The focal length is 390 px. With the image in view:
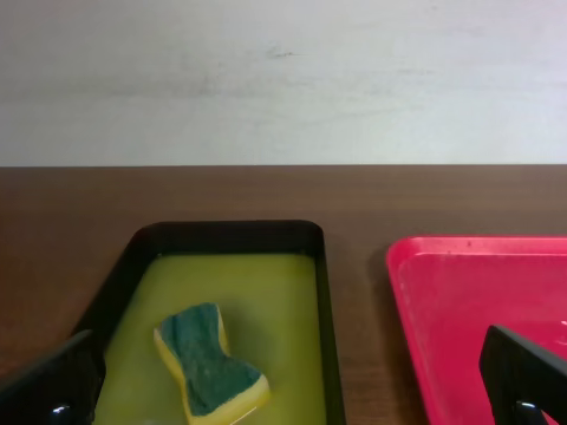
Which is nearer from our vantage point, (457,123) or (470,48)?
(470,48)

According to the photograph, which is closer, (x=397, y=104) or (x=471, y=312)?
(x=471, y=312)

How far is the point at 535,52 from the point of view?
0.525m

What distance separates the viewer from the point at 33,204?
1.759 feet

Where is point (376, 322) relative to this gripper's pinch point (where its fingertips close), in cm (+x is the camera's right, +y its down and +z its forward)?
(7.7, 6.0, 23.0)

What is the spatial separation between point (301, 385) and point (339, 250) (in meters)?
0.172

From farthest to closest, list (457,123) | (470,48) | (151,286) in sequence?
(457,123) > (470,48) > (151,286)

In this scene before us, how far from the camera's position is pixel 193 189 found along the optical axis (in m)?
0.559

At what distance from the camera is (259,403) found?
0.842 ft

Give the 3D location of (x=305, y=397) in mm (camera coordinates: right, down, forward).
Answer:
(15, 128, 264)

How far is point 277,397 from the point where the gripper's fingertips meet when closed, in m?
0.194

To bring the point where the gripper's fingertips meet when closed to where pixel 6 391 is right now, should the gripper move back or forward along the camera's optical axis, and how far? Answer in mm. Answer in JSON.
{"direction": "back", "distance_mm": 28}

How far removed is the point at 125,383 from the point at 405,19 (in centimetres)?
53.3

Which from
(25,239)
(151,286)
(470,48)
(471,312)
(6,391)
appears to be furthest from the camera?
(470,48)

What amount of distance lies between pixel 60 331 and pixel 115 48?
0.408 m

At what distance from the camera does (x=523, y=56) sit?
0.527m

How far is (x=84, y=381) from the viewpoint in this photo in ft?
0.291

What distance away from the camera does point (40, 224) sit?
0.487 m

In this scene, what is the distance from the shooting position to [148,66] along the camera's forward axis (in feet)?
1.859

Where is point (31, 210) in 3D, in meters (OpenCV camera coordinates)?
(-0.338, -0.002, 0.523)

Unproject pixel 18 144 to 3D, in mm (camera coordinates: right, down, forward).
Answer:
(-437, -112, 643)

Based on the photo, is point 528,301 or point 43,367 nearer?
point 43,367

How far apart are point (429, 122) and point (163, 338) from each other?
49.1 cm

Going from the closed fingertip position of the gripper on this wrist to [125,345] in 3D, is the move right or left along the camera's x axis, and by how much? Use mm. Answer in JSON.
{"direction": "left", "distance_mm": 128}

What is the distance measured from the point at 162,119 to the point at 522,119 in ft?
1.825

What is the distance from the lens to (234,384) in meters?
0.249

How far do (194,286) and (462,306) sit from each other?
0.246 metres
